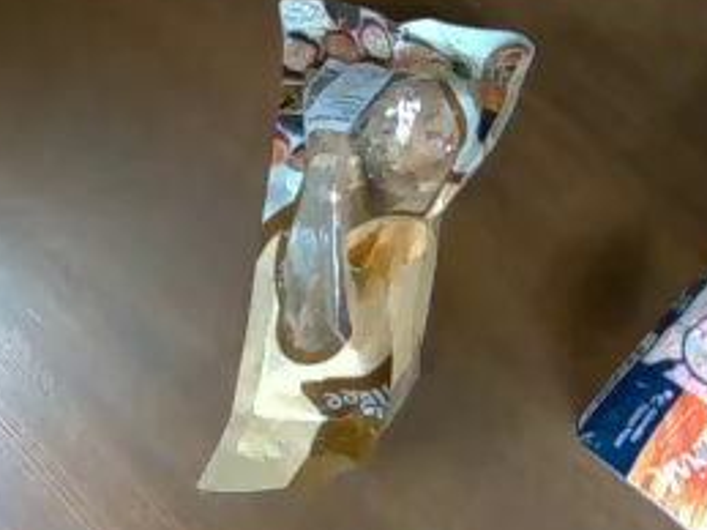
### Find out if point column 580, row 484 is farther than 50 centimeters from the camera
No.

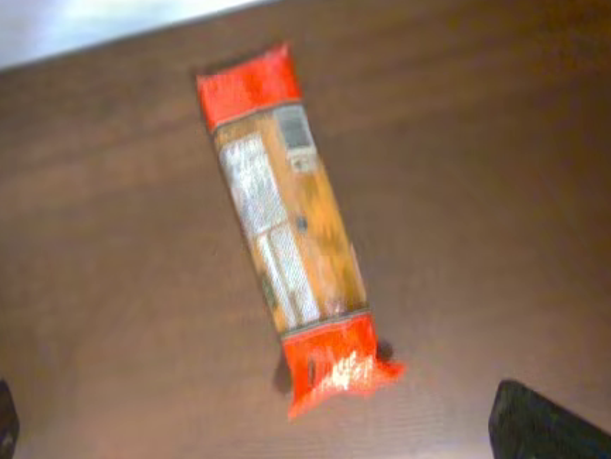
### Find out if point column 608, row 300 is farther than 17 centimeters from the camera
Yes.

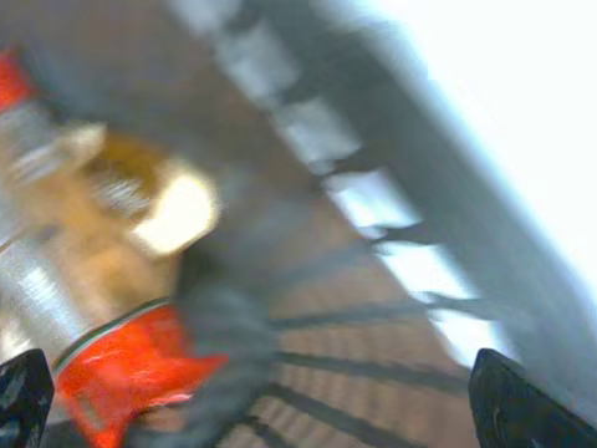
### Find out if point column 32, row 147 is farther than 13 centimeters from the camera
Yes.

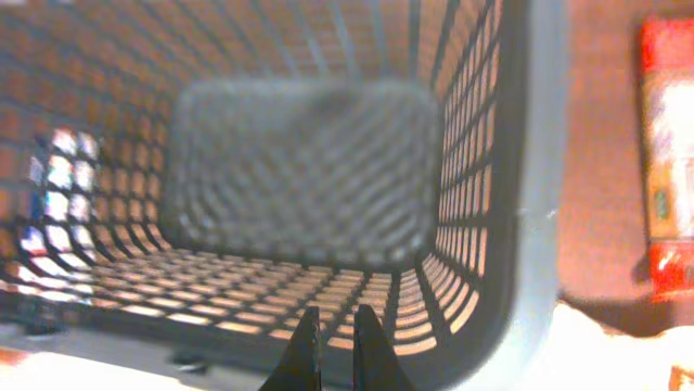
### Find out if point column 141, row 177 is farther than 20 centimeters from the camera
Yes.

